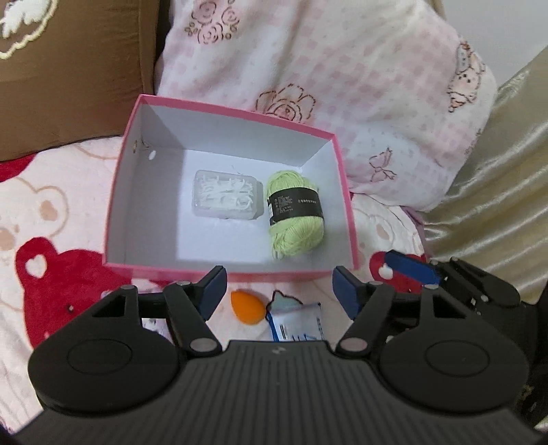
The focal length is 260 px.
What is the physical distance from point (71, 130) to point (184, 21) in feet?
0.716

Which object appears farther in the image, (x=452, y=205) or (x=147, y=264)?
(x=452, y=205)

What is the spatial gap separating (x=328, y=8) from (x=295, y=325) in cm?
41.7

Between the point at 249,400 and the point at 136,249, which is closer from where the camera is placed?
the point at 249,400

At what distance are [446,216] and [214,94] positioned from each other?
2.787 ft

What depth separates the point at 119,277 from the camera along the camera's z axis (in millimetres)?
268

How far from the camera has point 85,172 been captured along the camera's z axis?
287mm

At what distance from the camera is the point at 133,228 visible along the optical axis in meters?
0.299

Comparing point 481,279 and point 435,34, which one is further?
point 435,34

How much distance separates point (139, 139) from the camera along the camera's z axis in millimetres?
310

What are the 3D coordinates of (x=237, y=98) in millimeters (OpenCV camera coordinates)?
(-53, -155, 325)

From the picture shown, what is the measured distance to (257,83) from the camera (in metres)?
0.310

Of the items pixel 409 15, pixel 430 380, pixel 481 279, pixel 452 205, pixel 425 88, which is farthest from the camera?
pixel 452 205

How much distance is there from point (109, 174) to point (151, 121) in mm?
99

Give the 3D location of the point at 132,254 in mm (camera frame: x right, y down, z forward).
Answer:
(-185, 56, 287)

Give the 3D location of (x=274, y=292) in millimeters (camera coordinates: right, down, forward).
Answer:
(-3, 116, 351)

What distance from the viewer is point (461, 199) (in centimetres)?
70.7

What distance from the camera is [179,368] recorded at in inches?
1.98

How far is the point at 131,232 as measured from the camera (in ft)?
0.972

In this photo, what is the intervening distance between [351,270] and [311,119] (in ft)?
0.742

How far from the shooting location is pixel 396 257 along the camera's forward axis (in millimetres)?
210

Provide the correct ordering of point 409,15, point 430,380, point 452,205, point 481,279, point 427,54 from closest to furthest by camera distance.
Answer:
point 430,380 < point 481,279 < point 409,15 < point 427,54 < point 452,205

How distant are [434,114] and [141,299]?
18.84 inches
